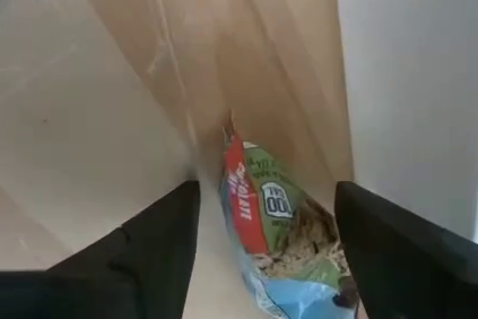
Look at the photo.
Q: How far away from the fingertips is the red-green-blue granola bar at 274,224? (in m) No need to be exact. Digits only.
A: 0.01
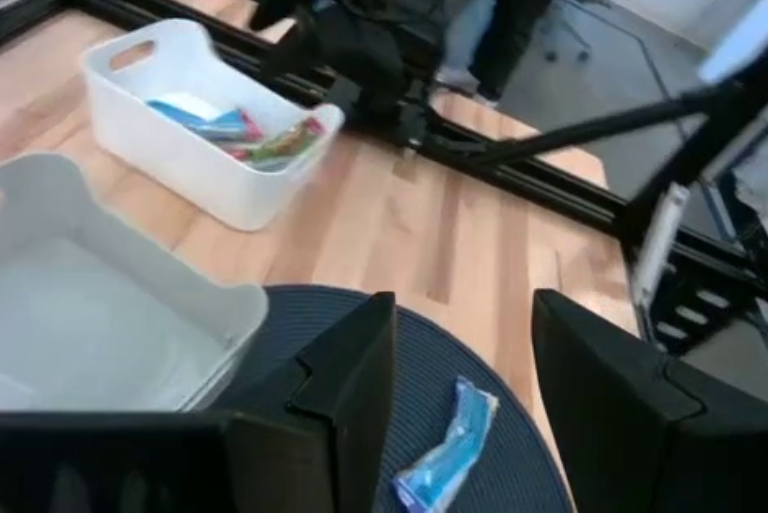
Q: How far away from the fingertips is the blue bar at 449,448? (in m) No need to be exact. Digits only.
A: 0.31
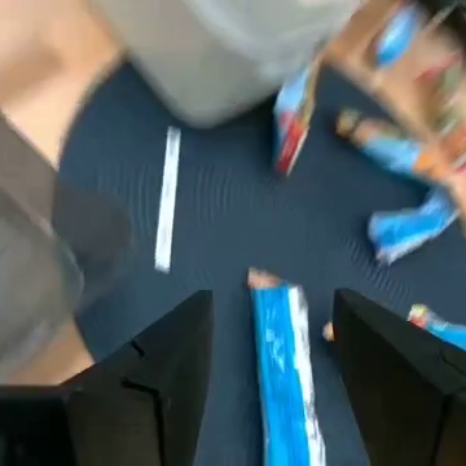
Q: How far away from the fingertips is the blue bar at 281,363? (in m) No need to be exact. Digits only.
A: 0.15
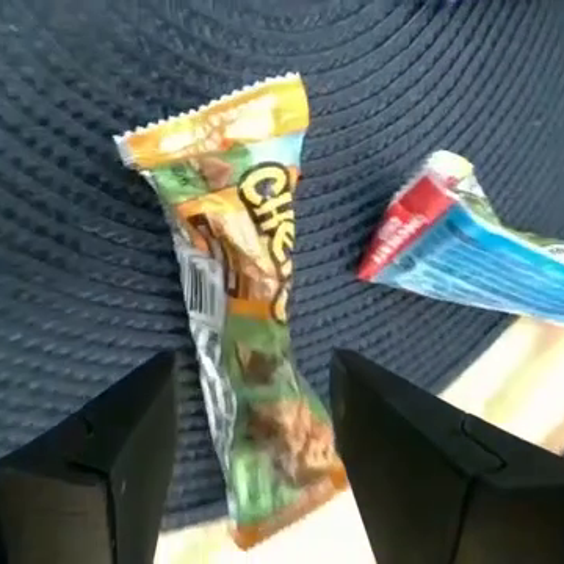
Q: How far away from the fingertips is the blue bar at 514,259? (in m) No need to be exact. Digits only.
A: 0.09
